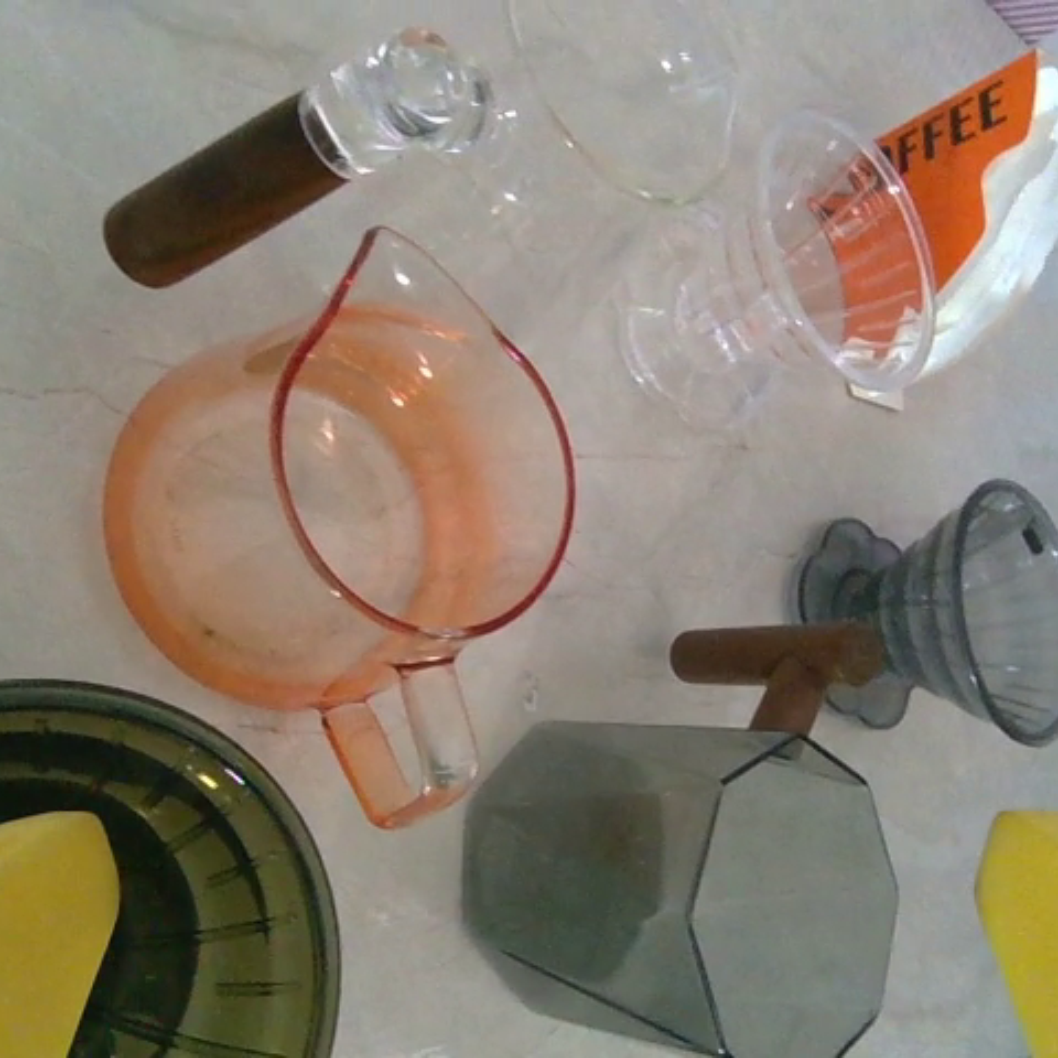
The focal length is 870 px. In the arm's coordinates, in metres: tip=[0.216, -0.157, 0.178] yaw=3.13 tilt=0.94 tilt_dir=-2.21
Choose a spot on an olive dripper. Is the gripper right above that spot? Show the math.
Olive dripper: pixel (177, 882)
Spot straight below the gripper: (259, 820)
Gap right in the image ≈ -0.004 m
Gap up in the image ≈ -0.013 m
Image right, in the arm's axes = (cos(yaw), sin(yaw)) = (cos(3.13), sin(3.13)) = (-1.000, 0.012)
Image up, in the arm's axes = (-sin(yaw), cos(yaw)) = (-0.012, -1.000)
Move = gap right × image right + gap up × image up = -0.004 × (-1.000, 0.012) + (-0.013) × (-0.012, -1.000) = (0.004, 0.013) m
Goal = tip + move = (0.216, -0.157) + (0.004, 0.013) = (0.220, -0.144) m
Distance to move = √(0.004² + 0.013²) = 0.014 m
Lined up (within 0.02 m)? 0.014 < 0.02, so yes
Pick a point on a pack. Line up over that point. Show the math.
Pack: pixel (981, 168)
Spot straight below the gripper: (259, 820)
Gap right in the image ≈ 0.301 m
Gap up in the image ≈ 0.265 m
Image right, in the arm's axes = (cos(yaw), sin(yaw)) = (cos(3.13), sin(3.13)) = (-1.000, 0.012)
Image up, in the arm's axes = (-sin(yaw), cos(yaw)) = (-0.012, -1.000)
Move = gap right × image right + gap up × image up = 0.301 × (-1.000, 0.012) + 0.265 × (-0.012, -1.000) = (-0.304, -0.261) m
Goal = tip + move = (0.216, -0.157) + (-0.304, -0.261) = (-0.088, -0.418) m
Distance to move = √((-0.304)² + (-0.261)²) = 0.401 m
Lined up to begin with (within 0.02 m)? 0.401 ≥ 0.02, so no
